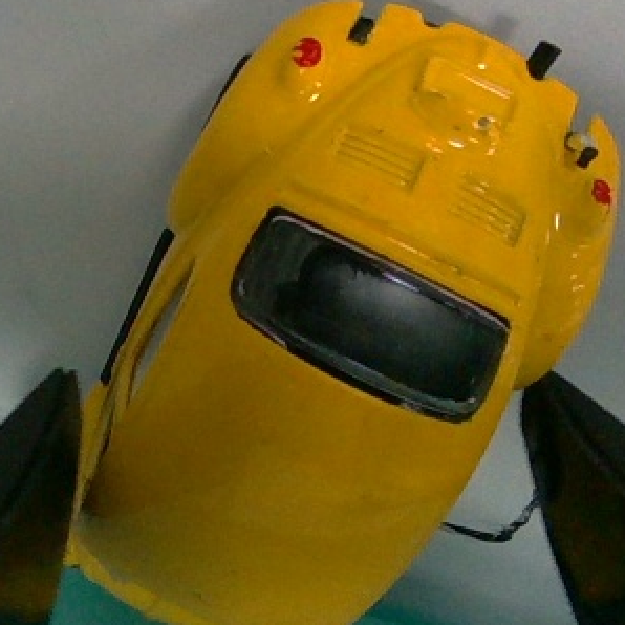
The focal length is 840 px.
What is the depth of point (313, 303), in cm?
8.2
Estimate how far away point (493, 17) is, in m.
0.098
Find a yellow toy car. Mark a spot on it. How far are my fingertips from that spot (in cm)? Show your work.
Where the fingertips would meet: pixel (284, 375), depth ≈ 10.2 cm
Yellow toy car: pixel (277, 510), depth ≈ 8.8 cm
Ahead = object depth - fingertip depth = 8.8 - 10.2 = -1.4 cm
Right of the fingertips ≈ -0.2 cm
Down from the fingertips ≈ 1.1 cm
Distance = √(ahead² + right² + down²) = √((-1.4)² + (-0.2)² + 1.1²) = 1.8 cm
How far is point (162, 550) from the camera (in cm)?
9.4
